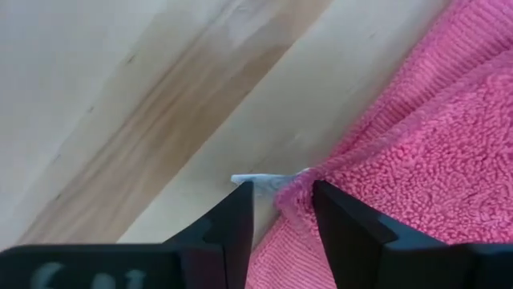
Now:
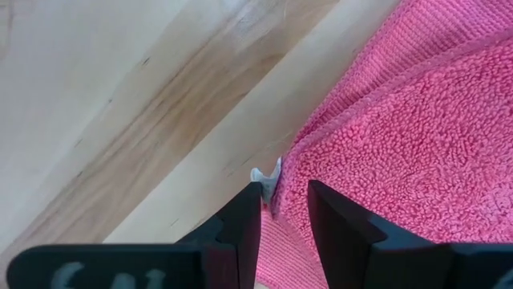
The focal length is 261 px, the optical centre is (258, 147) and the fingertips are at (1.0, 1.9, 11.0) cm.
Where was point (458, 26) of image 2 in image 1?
out of view
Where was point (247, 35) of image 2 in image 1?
[246, 25]
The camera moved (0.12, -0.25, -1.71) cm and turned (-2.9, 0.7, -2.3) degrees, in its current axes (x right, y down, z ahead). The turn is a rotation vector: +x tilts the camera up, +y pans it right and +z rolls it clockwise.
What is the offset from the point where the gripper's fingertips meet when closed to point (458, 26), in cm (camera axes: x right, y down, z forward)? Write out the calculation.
Same point in image 1: out of view, so can't triangulate
Estimated depth ~ 10.0 cm
Right of the camera = (x - centre x) * depth / focal length = (458 - 258) * 10.0 / 261 = 7.7 cm
Down from the camera = (y - centre y) * depth / focal length = (26 - 147) * 10.0 / 261 = -4.6 cm
Offset = (right, down, depth) - fingertips = (7.7, -4.6, 10.0) - (1.0, 1.9, 11.0) = (6.7, -6.5, -1.0) cm
Is that point where the fingertips would close? no
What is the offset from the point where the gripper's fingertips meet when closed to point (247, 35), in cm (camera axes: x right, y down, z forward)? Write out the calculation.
Same point in image 1: (246, 25)
Lens distortion: small
Corrected for the turn = (246, 25) rotated by (2.9, -0.7, 2.3) degrees = (248, 8)
Disparity in y = 8 - 35 = -27 px
Pixels from centre = 8 - 147 = -139 px
Depth = (focal length * move down - pixels from centre * move ahead) / disparity = (261 * (-0.25) - (-139) * (-1.71)) / (-27) = (-65.25 - 237.69) / (-27) = -302.94 / (-27) = 11.2 cm
Right of the camera = (x - centre x) * depth / focal length = (247 - 258) * 11.2 / 261 = -0.5 cm
Down from the camera = (y - centre y) * depth / focal length = (35 - 147) * 11.2 / 261 = -4.8 cm
Offset = (right, down, depth) - fingertips = (-0.5, -4.8, 11.2) - (1.0, 1.9, 11.0) = (-1.5, -6.7, 0.2) cm
Is that point where the fingertips would close? no
